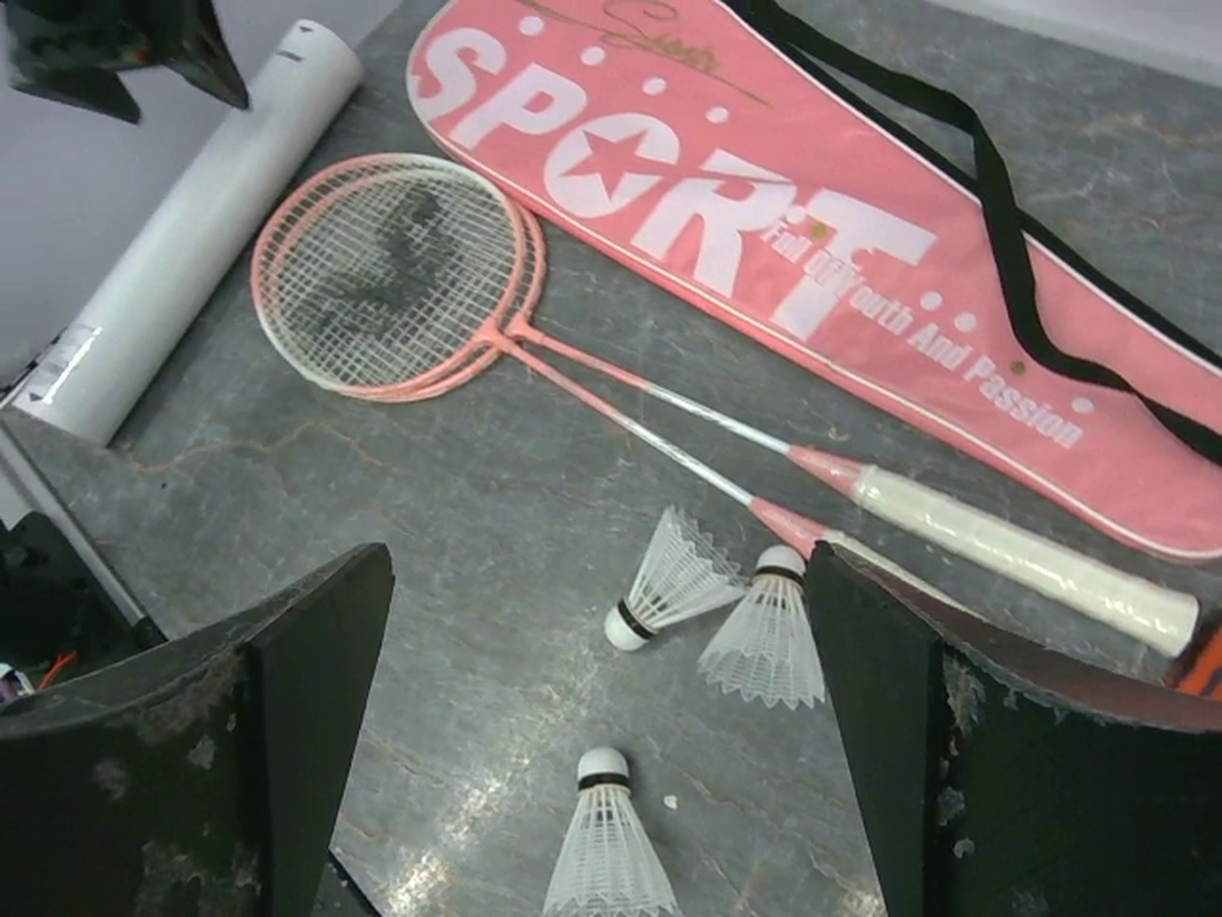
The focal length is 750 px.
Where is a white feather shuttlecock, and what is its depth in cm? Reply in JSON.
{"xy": [684, 577], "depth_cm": 38.4}
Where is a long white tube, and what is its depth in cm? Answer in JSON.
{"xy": [104, 362], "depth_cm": 54.8}
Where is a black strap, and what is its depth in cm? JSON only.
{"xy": [795, 37], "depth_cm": 56.0}
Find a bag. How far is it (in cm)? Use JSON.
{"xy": [669, 134], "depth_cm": 54.8}
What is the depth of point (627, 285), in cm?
52.0
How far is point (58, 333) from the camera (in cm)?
71.7
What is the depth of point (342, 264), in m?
0.579
